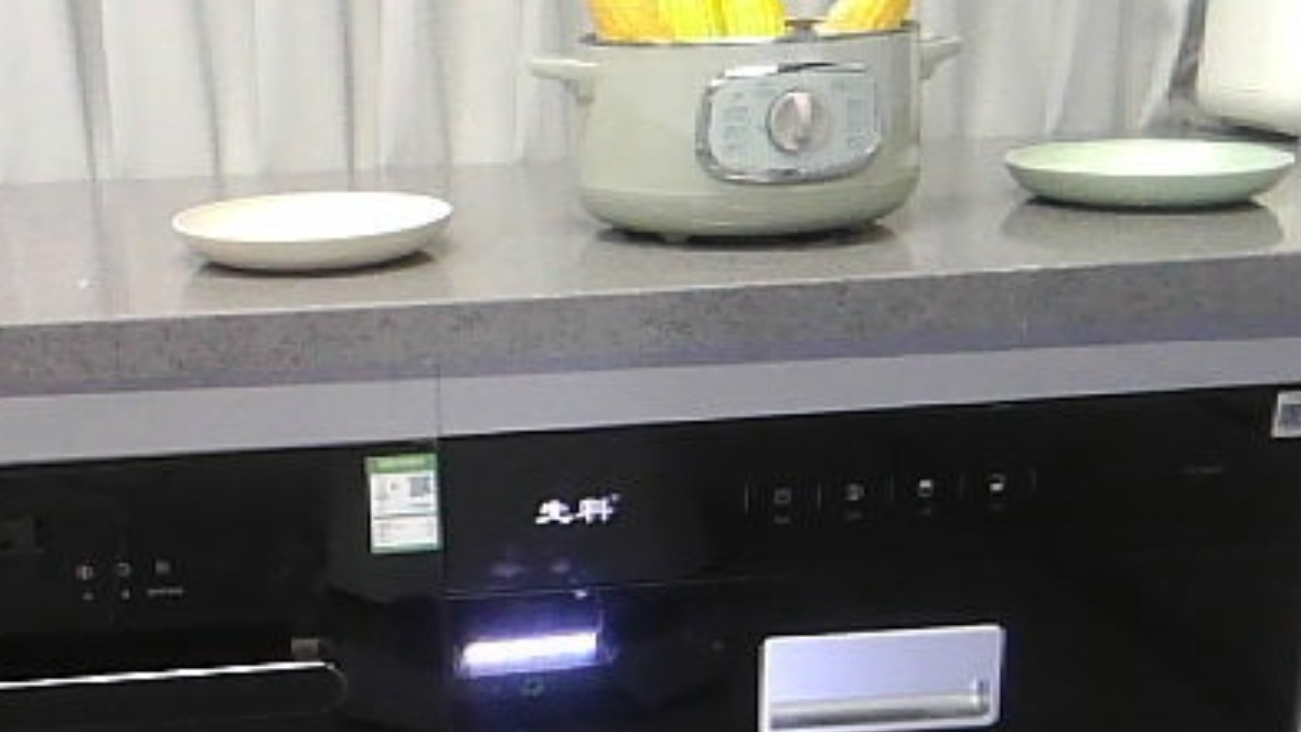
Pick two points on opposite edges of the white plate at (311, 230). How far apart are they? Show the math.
True size ≈ 17.4 cm
Edge pixels: (184, 236), (445, 225)
Apparent size = √((445 − 184)² + (236 − 225)²) = 261 px
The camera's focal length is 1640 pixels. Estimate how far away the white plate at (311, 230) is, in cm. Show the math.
Depth = focal length × true size / apparent size = 1640 × 17.4 / 261 = 109.3 cm
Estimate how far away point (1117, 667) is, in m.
1.119
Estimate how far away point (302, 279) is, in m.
1.069
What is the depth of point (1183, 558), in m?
1.095
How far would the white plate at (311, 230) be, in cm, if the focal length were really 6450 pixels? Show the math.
Depth = focal length × true size / apparent size = 6450 × 17.4 / 261 = 430.0 cm
